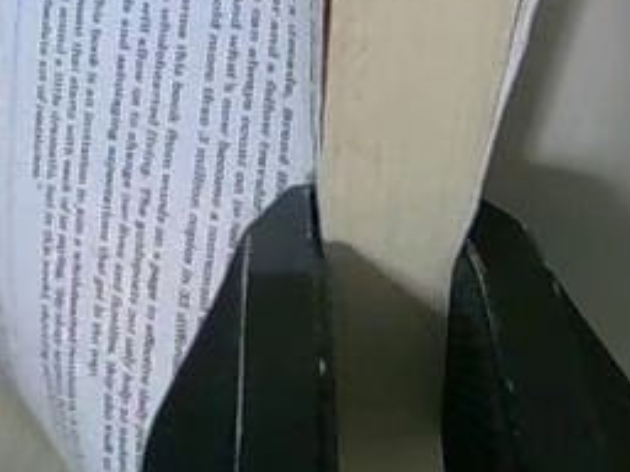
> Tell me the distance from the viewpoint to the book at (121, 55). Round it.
Around 12 cm
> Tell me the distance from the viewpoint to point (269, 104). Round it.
Around 11 cm
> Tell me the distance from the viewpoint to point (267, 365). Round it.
Around 8 cm
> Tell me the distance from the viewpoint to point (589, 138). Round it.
Around 11 cm
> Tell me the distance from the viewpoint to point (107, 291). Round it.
Around 13 cm
